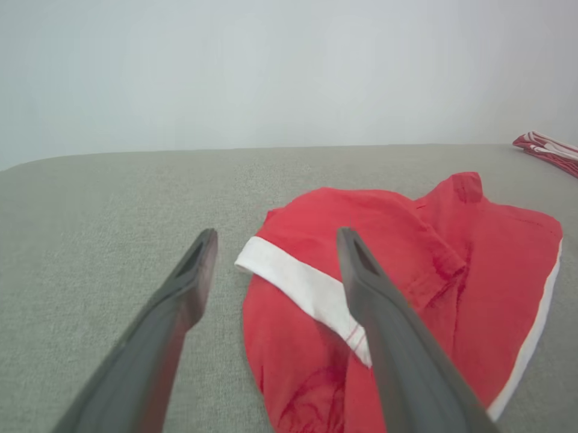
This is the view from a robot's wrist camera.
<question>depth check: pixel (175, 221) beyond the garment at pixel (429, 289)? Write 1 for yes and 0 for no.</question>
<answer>1</answer>
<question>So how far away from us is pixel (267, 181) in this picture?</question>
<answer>The z-distance from the camera to pixel (267, 181) is 35.1 cm.</answer>
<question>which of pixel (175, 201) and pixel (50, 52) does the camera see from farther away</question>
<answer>Between pixel (175, 201) and pixel (50, 52), the greater distance from the camera belongs to pixel (50, 52).</answer>
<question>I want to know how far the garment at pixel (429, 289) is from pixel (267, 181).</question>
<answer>Measured in 3D, the distance from the garment at pixel (429, 289) to pixel (267, 181) is 21.1 cm.</answer>
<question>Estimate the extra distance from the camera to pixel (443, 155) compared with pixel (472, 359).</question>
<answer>The depth gap between pixel (472, 359) and the farther pixel (443, 155) is 29.0 cm.</answer>
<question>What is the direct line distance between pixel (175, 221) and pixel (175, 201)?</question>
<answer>A string stretched from pixel (175, 221) to pixel (175, 201) would measure 3.7 cm.</answer>
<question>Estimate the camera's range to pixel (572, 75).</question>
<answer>Pixel (572, 75) appears at a camera distance of 71.4 cm.</answer>
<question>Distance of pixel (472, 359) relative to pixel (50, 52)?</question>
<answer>distance from pixel (50, 52) to pixel (472, 359) is roughly 70.1 cm</answer>
